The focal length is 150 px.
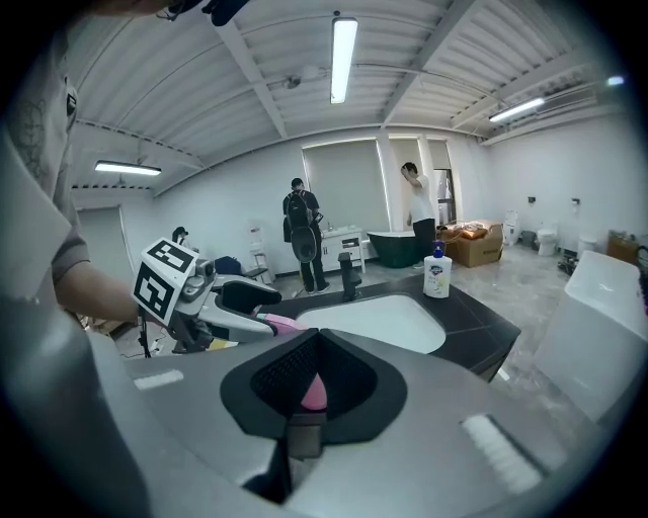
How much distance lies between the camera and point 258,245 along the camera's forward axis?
2781mm

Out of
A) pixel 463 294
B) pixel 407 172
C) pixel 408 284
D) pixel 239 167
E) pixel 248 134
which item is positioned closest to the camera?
pixel 463 294

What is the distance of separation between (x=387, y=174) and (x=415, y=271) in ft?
6.272

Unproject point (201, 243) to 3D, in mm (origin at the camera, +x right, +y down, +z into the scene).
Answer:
(-2810, -291, 2995)

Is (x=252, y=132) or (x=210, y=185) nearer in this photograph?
(x=252, y=132)

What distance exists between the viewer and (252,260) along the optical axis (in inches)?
111.40

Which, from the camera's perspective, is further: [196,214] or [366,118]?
[196,214]

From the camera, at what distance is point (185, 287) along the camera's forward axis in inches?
5.70

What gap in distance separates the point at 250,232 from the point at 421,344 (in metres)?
3.012

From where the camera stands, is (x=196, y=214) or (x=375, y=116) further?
(x=196, y=214)

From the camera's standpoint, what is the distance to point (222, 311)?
0.155 metres

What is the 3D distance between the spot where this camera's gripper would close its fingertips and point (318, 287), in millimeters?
2167

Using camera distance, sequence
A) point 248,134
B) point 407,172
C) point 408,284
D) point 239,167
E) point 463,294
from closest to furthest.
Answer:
point 463,294 < point 408,284 < point 407,172 < point 248,134 < point 239,167

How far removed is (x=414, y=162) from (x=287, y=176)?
2.663m

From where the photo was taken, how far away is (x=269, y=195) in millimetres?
2772

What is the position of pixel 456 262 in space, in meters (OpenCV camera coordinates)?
(2.234, 0.112, 2.102)

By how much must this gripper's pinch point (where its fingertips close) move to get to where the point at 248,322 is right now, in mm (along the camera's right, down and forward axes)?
(-80, 24, 52)

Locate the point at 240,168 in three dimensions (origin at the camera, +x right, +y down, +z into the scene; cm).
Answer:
(-168.2, -177.7, 263.5)

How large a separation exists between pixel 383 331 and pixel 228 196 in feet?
11.510

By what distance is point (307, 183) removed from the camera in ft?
9.014

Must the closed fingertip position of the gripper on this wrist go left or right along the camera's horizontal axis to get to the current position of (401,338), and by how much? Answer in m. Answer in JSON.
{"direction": "right", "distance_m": 0.209}

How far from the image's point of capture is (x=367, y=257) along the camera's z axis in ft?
9.496

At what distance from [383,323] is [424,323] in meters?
0.120

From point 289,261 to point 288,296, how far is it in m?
0.946

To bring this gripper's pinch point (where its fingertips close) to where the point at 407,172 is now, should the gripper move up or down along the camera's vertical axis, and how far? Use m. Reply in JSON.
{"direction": "up", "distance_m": 1.246}

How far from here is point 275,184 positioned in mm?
2726

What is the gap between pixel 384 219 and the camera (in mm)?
2964
